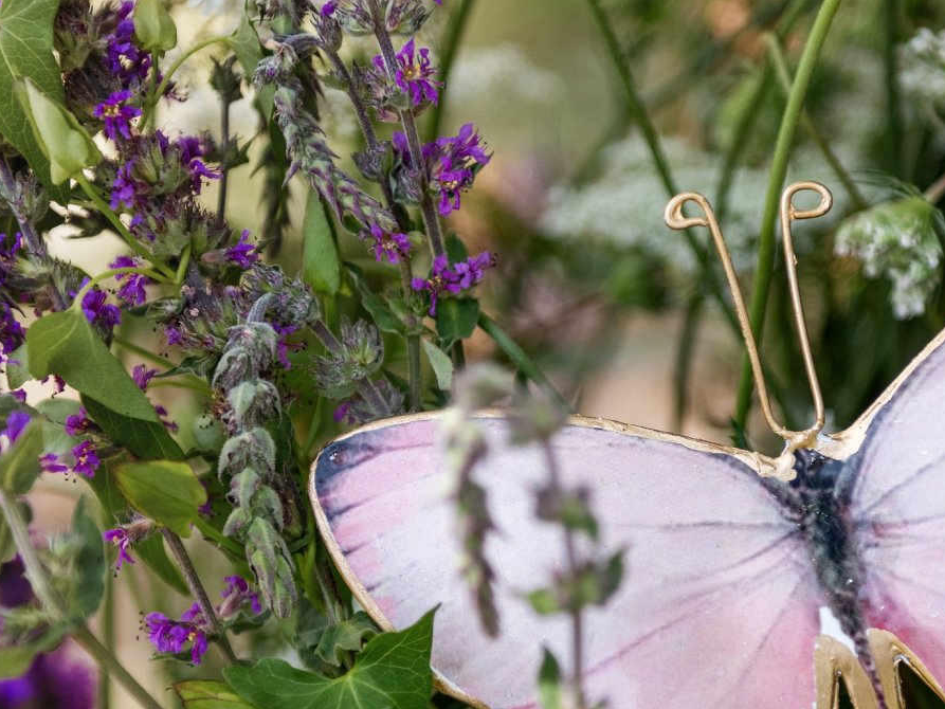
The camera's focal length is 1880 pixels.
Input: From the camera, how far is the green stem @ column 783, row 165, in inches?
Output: Somewhere near 8.7 inches.
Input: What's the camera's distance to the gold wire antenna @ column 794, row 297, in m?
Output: 0.202 meters from the camera.
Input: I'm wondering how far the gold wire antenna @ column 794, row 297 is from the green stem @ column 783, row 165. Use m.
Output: Around 0.025 meters, point to point.
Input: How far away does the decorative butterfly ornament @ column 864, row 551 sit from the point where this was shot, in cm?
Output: Somewhere near 19.5 centimeters.
